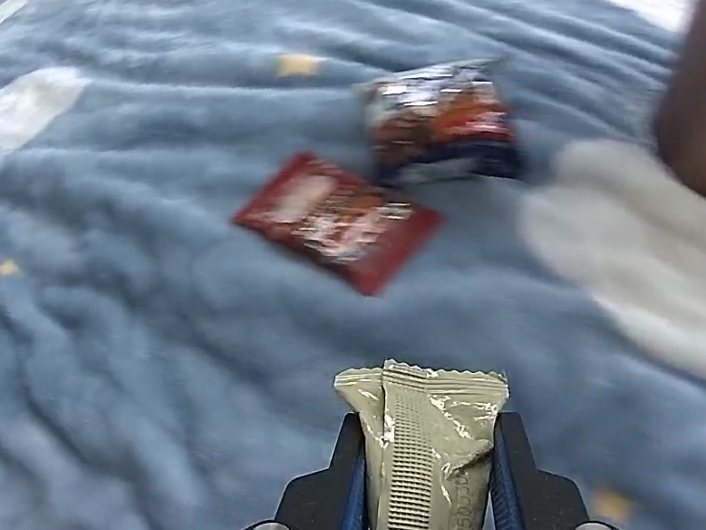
How far off is the red packet @ (333, 219) from whoever took this picture in centimeters? No need to be exact. Say it as you would aloud.

twenty-six centimetres

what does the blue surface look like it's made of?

soft, plush fabric

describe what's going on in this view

The gripper is holding a pale green wrapped packet over a blue blanket with white and yellow patches. Two more packets lie on the blanket, one red and one silver, orange and dark blue. Part of something brown shows at the right edge, and the background is blurry.

How far should the jaws open to grab the blue-and-silver packet @ (443, 121) in centimeters? No need to be exact. Say it as you would aloud.

seven centimetres

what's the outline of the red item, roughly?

roughly rectangular

